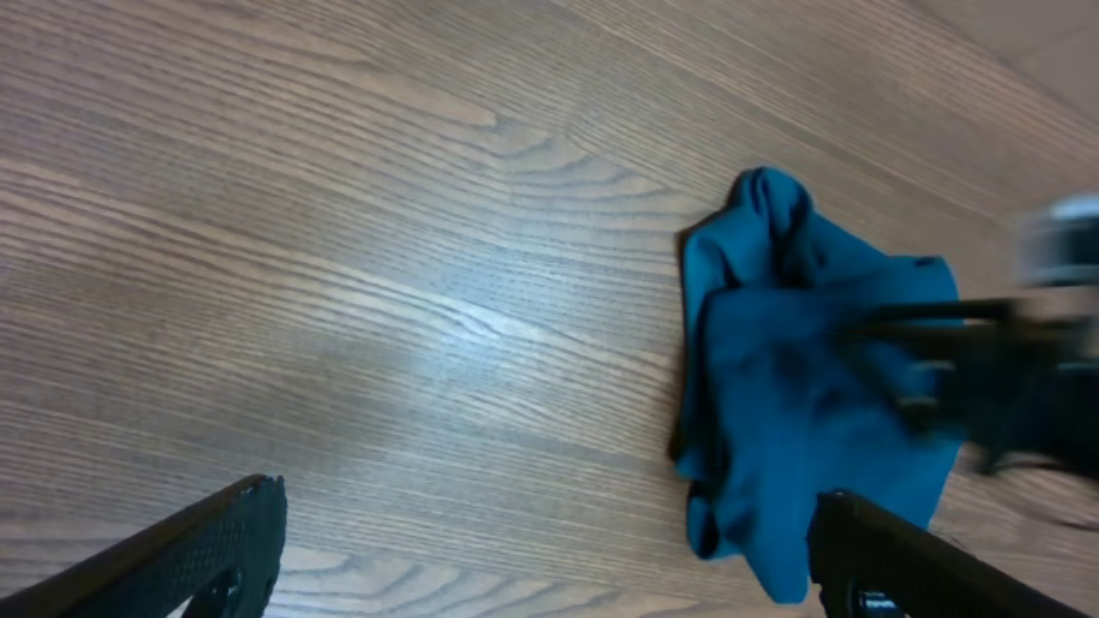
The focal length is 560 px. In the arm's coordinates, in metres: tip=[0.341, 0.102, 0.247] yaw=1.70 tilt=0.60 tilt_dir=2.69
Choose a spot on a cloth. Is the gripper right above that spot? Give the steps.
Cloth: at (792, 431)
Spot straight below the gripper: (397, 377)
Offset right in the image ≈ 0.246 m
Offset up in the image ≈ -0.035 m
Image right, in the arm's axes = (cos(yaw), sin(yaw)) = (cos(1.70), sin(1.70)) = (-0.129, 0.992)
Image up, in the arm's axes = (-sin(yaw), cos(yaw)) = (-0.992, -0.129)
Move = offset right × image right + offset up × image up = 0.246 × (-0.129, 0.992) + (-0.035) × (-0.992, -0.129) = (0.003, 0.249) m
New position = tip + move = (0.341, 0.102) + (0.003, 0.249) = (0.344, 0.351) m
Distance to move = √(0.003² + 0.249²) = 0.249 m
Lined up (within 0.02 m)? 0.249 ≥ 0.02, so no
